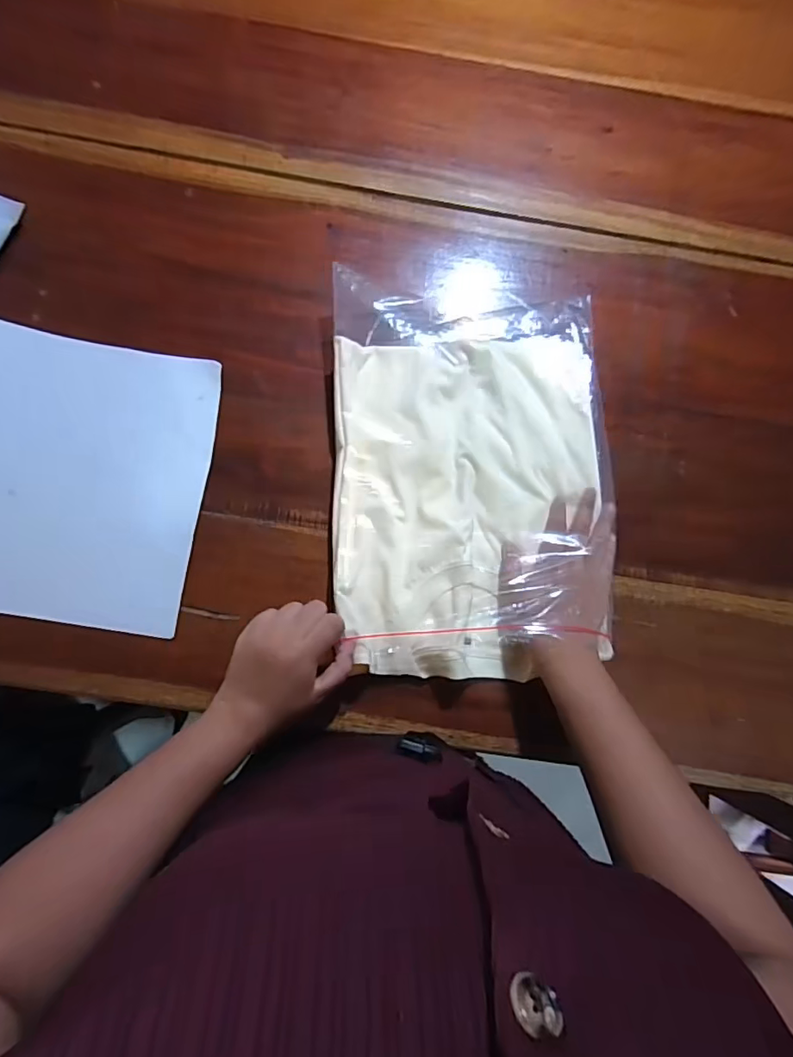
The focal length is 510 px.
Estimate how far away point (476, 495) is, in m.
0.501
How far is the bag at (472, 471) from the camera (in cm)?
51.8
